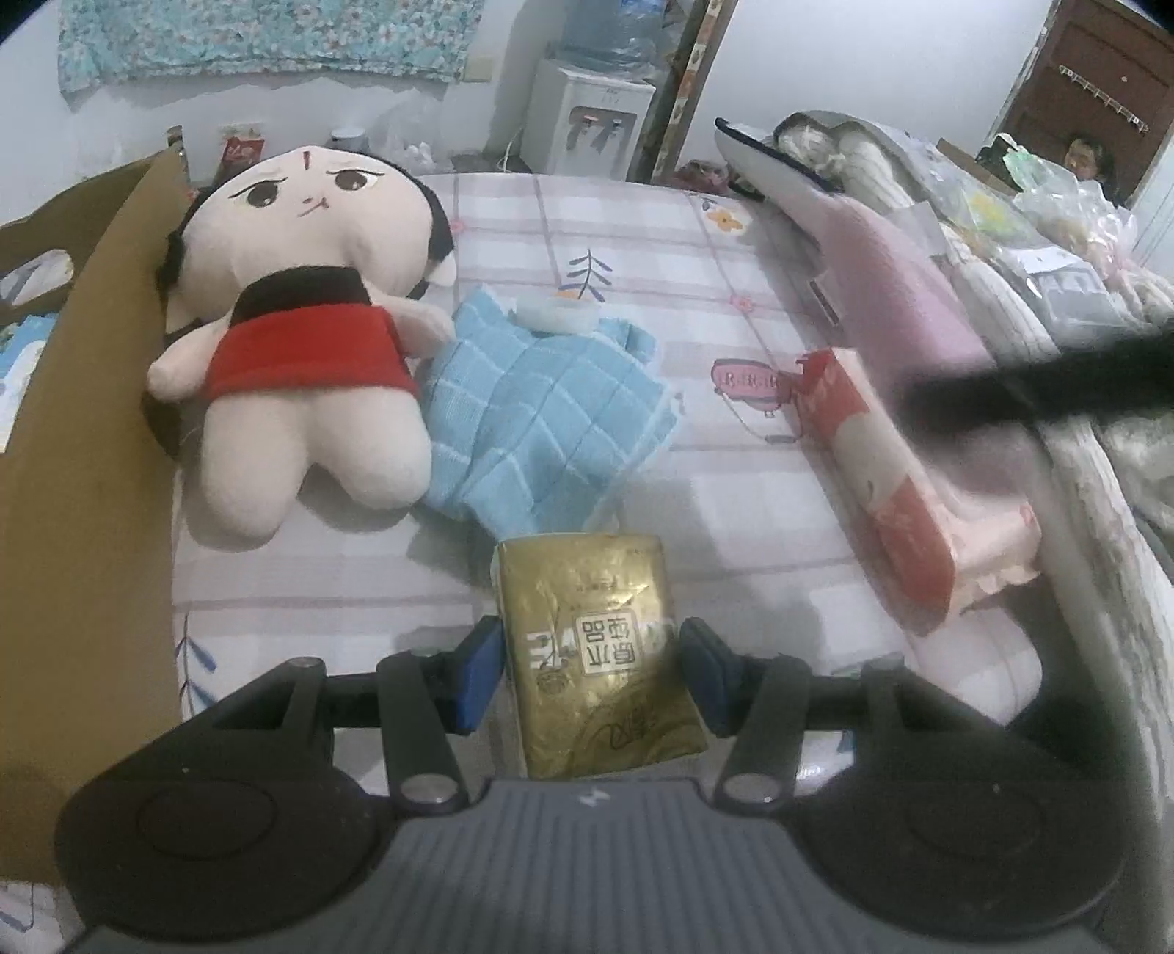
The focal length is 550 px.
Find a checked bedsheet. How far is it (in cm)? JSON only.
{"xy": [660, 243], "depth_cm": 43.3}
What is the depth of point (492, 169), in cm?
138.2
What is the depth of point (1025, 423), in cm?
10.5
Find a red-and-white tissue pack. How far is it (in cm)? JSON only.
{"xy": [880, 470], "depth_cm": 28.9}
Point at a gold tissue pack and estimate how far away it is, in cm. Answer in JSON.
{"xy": [594, 646], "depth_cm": 15.0}
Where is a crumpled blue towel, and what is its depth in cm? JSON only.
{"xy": [543, 410], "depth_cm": 25.1}
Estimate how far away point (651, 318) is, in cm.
37.3
